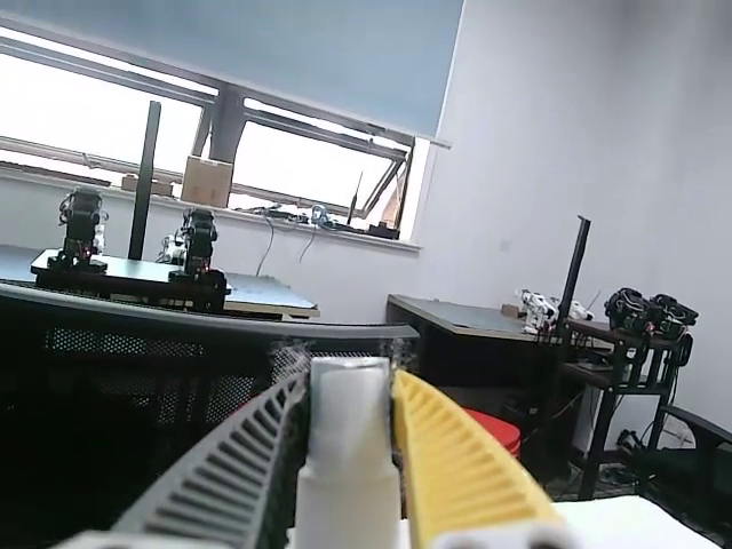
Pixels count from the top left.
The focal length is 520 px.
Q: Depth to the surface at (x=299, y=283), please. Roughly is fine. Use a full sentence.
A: Relative to the camera, the surface at (x=299, y=283) sits at a depth of 225 centimeters.
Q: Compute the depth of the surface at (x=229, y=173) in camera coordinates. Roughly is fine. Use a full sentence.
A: From the lens, the surface at (x=229, y=173) is about 202 centimeters away.
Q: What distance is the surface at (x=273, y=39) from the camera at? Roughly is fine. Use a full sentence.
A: From where the picture was taken, the surface at (x=273, y=39) is about 193 centimeters away.
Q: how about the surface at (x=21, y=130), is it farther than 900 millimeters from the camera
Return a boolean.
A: True
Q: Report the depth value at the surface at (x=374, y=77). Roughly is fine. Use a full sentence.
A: The camera is separated from the surface at (x=374, y=77) by 211 centimeters.
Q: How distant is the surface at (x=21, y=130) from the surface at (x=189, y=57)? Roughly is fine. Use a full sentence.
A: The real-world distance between the surface at (x=189, y=57) and the surface at (x=21, y=130) is approximately 63 centimeters.
